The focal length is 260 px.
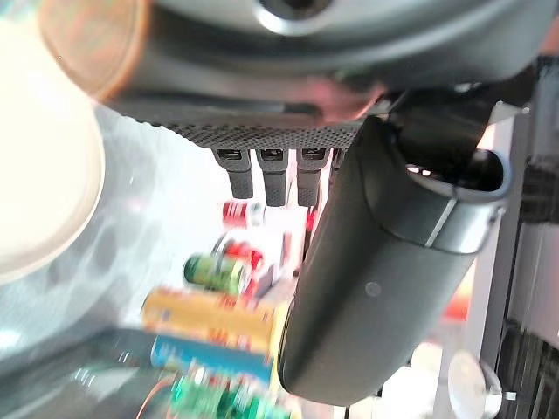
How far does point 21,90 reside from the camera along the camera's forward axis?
20.2cm

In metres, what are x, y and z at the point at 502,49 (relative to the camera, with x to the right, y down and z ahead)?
(0.035, -0.028, 0.044)

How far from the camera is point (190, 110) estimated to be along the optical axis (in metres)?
0.063

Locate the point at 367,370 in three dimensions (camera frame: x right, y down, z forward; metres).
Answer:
(0.022, 0.045, 0.079)

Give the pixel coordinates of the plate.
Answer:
[44,175]

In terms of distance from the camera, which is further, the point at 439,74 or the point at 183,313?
the point at 183,313

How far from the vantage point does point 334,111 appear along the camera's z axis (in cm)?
6.1

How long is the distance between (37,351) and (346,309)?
331 millimetres

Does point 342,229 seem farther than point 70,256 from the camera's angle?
No

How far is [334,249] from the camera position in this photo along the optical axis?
6.4 centimetres

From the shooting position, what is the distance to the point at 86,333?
0.300m

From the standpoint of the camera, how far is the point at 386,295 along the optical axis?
6.2cm

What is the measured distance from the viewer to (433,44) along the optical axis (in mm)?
43

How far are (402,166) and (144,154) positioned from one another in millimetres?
382

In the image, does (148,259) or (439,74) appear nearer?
(439,74)

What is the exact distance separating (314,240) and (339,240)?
0.014 m

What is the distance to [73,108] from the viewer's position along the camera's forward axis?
9.34 inches

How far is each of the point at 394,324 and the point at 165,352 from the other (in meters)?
0.336
